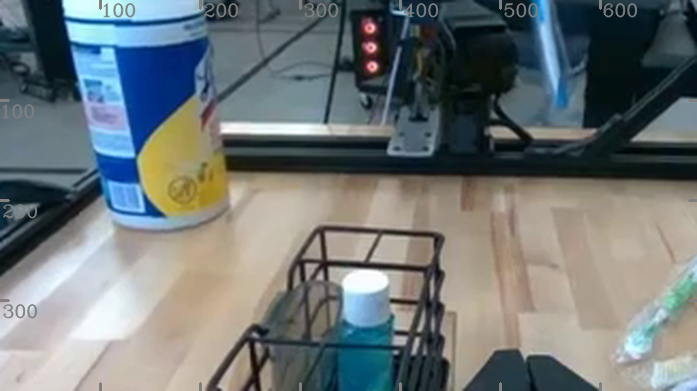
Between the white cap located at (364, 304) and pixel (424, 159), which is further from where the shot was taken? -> pixel (424, 159)
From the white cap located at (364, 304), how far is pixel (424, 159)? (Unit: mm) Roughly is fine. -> 437
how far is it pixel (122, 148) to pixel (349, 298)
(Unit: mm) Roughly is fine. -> 365
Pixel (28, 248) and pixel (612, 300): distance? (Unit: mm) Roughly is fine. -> 489
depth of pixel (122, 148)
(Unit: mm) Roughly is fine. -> 643
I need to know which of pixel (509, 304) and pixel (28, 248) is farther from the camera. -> pixel (28, 248)
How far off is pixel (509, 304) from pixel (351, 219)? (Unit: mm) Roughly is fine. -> 204
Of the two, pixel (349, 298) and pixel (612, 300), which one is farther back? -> pixel (612, 300)
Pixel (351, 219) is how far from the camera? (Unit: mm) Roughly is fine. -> 667
